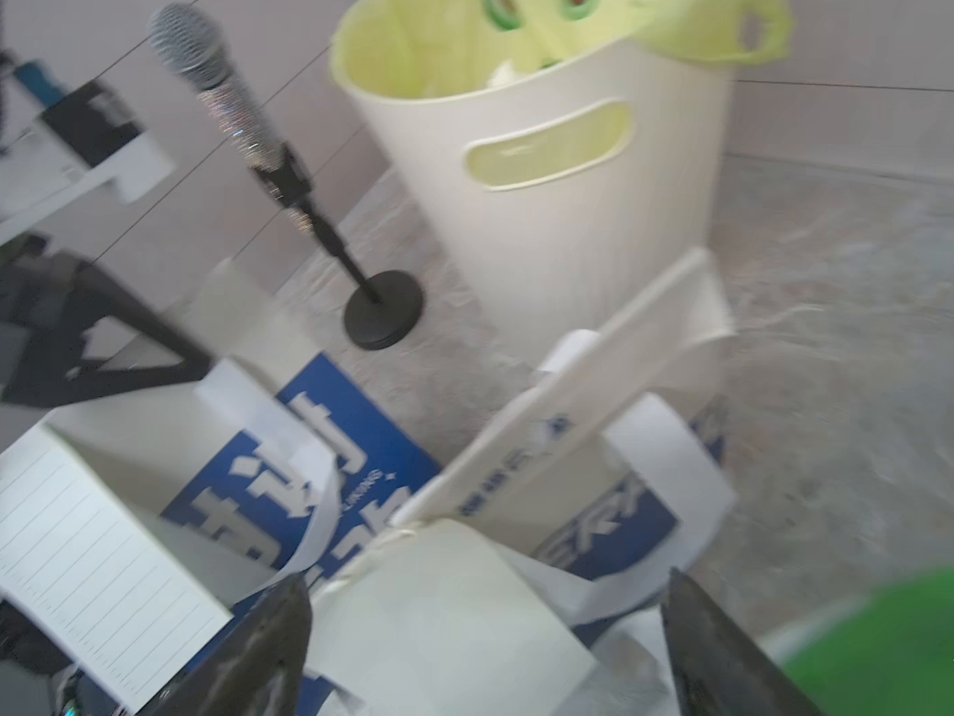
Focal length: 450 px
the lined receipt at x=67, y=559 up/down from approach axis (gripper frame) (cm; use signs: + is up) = -12.6
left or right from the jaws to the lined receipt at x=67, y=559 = left
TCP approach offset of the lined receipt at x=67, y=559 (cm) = 10.7
